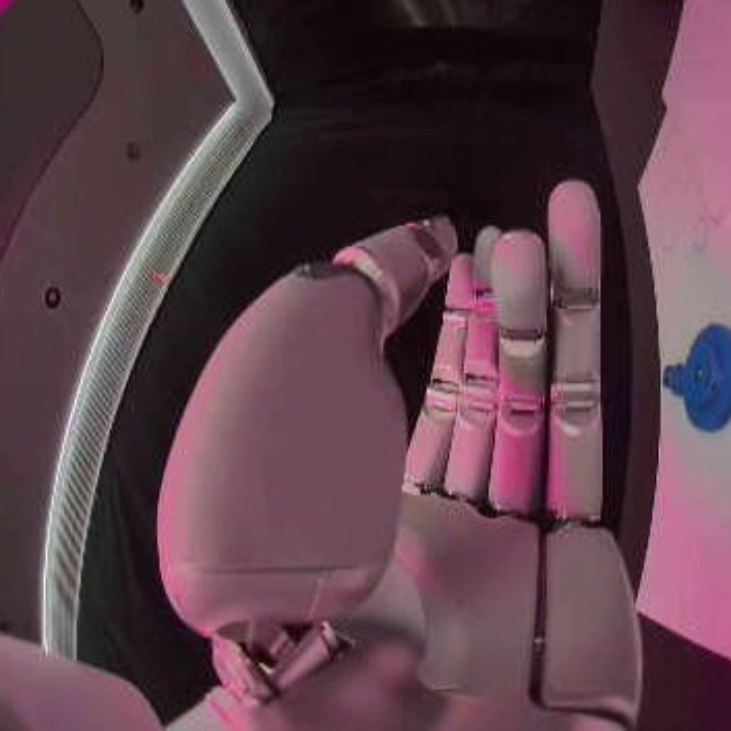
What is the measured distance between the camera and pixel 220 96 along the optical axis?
1.12 m

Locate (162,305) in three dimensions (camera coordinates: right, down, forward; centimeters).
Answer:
(-97.9, -20.7, 115.7)

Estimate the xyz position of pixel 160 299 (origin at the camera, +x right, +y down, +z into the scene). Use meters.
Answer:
(-0.996, -0.231, 1.156)

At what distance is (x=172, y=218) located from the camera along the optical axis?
1.14 meters

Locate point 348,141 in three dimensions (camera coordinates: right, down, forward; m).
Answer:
(-0.074, -0.674, 0.935)

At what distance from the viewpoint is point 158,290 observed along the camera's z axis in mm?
1139

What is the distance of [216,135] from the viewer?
1.20 m

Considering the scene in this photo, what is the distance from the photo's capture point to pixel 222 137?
3.935ft

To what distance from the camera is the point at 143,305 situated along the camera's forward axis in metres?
1.11

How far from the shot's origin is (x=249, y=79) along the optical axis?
1.09m

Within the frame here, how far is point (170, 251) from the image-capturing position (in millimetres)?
1152

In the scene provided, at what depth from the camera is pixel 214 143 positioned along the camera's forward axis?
3.900 feet
